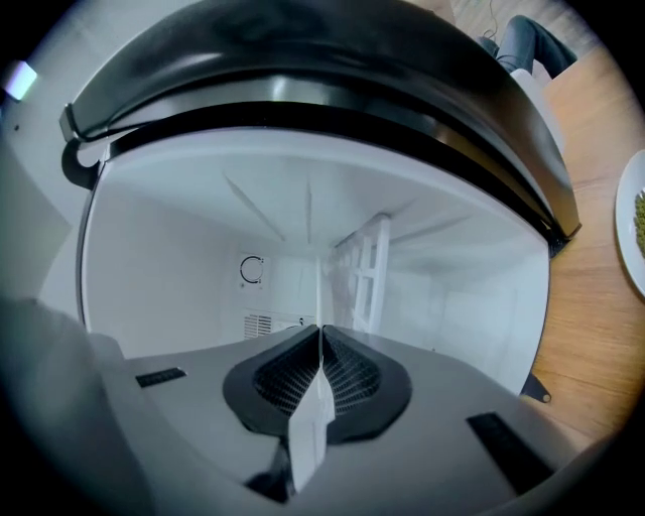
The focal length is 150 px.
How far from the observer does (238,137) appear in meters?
0.04

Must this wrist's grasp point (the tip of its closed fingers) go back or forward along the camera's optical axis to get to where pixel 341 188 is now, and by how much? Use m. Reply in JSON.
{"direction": "back", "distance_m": 0.021}

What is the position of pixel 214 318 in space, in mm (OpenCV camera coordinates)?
(-164, 98, 190)

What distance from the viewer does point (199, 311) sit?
158 millimetres

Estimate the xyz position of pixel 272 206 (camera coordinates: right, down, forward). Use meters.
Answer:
(-0.039, -0.037, 0.110)

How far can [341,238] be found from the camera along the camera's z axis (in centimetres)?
15.8

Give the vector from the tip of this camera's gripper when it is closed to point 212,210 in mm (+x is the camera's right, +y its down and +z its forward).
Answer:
(-95, -93, 12)

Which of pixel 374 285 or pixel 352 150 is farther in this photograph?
pixel 374 285

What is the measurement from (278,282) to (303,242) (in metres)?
0.10

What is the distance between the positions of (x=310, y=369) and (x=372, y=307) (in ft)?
0.20

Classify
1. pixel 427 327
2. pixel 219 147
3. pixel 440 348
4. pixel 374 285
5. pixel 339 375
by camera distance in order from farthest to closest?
pixel 427 327
pixel 440 348
pixel 374 285
pixel 339 375
pixel 219 147

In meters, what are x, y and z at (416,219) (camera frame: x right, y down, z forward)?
(0.071, -0.026, 0.104)

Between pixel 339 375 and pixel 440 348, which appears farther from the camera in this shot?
pixel 440 348

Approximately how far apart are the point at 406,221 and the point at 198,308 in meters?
0.25

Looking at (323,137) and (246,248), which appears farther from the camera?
(246,248)

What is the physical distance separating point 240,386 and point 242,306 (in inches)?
8.90

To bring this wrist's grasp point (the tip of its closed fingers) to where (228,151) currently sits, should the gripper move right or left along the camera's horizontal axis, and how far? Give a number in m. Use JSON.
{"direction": "left", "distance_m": 0.031}

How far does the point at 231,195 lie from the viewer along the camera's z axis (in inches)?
3.87

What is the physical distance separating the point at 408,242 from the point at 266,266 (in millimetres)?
211

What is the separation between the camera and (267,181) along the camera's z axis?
84 millimetres

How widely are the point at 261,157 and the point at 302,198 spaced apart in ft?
0.14

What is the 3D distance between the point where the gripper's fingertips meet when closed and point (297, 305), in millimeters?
146

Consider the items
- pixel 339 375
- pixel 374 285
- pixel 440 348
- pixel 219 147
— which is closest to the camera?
pixel 219 147

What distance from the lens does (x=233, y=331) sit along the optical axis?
0.733 ft

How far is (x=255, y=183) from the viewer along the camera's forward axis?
85 mm

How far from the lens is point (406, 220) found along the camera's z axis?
10.7cm

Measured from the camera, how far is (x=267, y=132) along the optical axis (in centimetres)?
4.5
